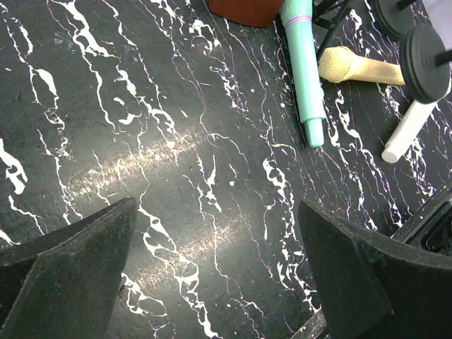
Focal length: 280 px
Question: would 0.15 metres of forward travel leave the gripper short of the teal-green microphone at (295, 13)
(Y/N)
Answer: Y

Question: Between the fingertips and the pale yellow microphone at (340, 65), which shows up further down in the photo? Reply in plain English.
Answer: The fingertips are further down in the photo.

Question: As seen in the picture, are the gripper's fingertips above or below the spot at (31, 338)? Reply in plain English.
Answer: The gripper's fingertips appear above the spot at (31, 338) in the picture.

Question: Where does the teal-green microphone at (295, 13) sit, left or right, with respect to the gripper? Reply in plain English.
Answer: To bring the tool in line with the teal-green microphone at (295, 13), nudge it right.

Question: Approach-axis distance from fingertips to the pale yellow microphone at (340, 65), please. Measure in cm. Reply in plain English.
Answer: In the pointing direction, the distance still to close between the jaws and the pale yellow microphone at (340, 65) is 27.4 centimetres.

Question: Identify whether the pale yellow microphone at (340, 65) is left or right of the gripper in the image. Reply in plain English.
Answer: To reach the pale yellow microphone at (340, 65), the hand has to go right.

